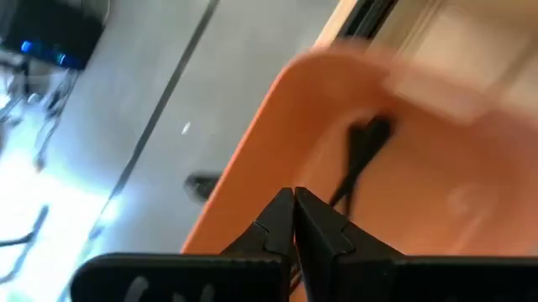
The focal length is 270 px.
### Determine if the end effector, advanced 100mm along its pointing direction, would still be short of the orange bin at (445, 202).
no

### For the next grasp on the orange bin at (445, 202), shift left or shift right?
Easy: right.

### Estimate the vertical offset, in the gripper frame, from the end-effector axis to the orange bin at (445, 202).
The gripper should go 35mm down.

